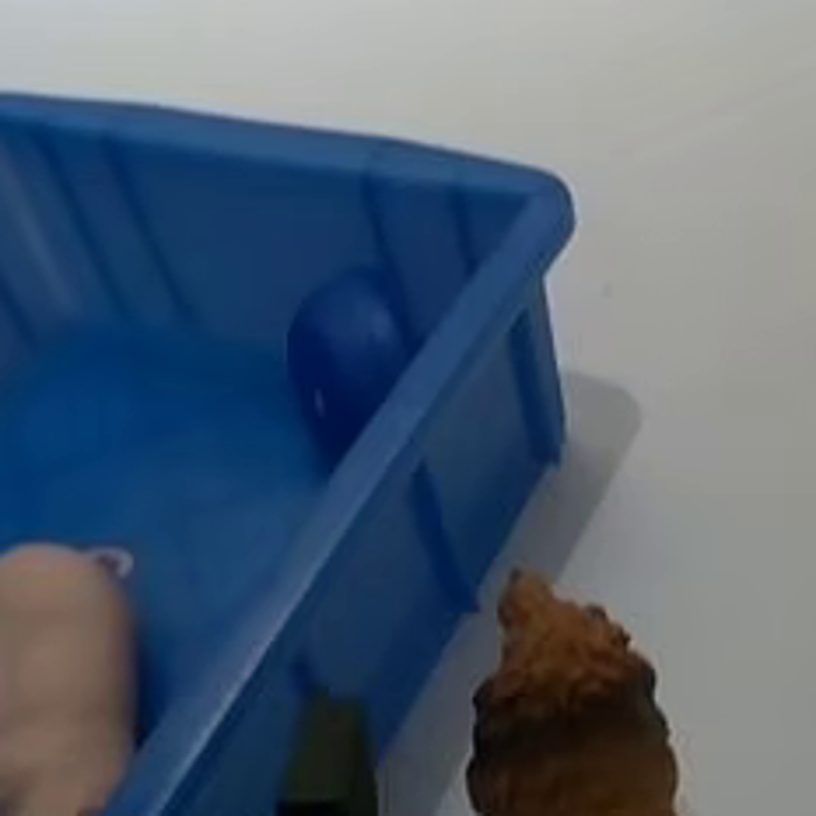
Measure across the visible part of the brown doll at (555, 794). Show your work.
Physical span: about 3.2 cm
Edges: (476, 808), (677, 775)
Span in pixels = sqrt((677 - 476)^2 + (808 - 775)^2) = 204 px
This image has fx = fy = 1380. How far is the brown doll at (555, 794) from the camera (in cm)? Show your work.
Depth = focal length * physical span / span in pixels = 1380 * 3.2 / 204 = 21.6 cm
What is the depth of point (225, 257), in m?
0.355
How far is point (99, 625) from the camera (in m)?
0.283
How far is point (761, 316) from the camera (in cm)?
37.2
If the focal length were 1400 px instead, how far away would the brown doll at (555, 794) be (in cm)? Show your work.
Depth = focal length * physical span / span in pixels = 1400 * 3.2 / 204 = 22.0 cm
